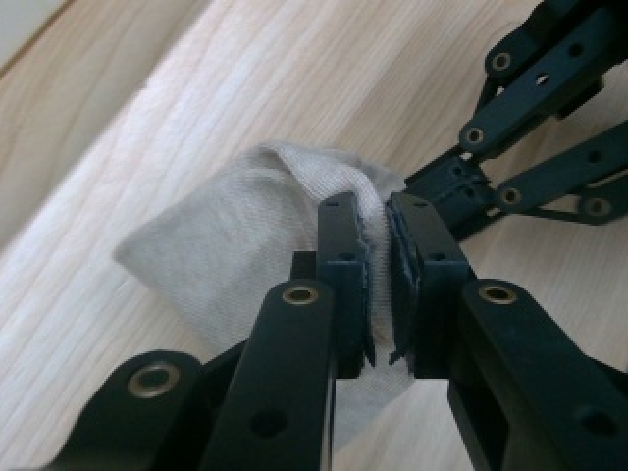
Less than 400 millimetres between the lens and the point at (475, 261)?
Yes.

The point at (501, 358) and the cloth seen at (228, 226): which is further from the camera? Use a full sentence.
In terms of distance to the camera, between the point at (501, 358) and the cloth seen at (228, 226) the larger belongs to the cloth seen at (228, 226).

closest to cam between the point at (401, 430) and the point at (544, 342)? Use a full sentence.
The nearer to the camera, of the point at (401, 430) and the point at (544, 342), is the point at (544, 342).

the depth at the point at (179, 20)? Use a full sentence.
The distance between the lens and the point at (179, 20) is 178 millimetres.

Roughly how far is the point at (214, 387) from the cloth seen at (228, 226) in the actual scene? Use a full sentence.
The segment joining the point at (214, 387) and the cloth seen at (228, 226) has a length of 65 millimetres.

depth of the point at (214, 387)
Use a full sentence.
The z-distance from the camera to the point at (214, 387) is 69 millimetres.

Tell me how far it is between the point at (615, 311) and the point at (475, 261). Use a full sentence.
The 3D distance between the point at (615, 311) and the point at (475, 261) comes to 66 millimetres.

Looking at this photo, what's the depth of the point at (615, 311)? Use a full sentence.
The point at (615, 311) sits 172 millimetres from the camera.

